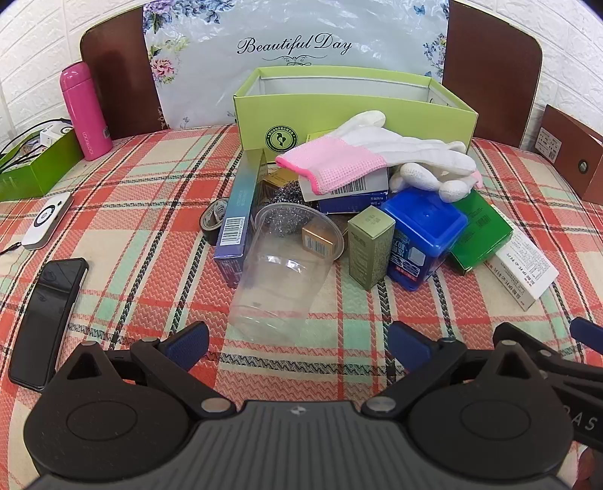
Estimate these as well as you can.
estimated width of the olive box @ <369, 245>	2.9 cm.
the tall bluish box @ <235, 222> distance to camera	20.5 cm.
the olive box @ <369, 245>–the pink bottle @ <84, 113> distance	51.6 cm.
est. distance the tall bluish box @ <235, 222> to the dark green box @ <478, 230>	20.0 cm.
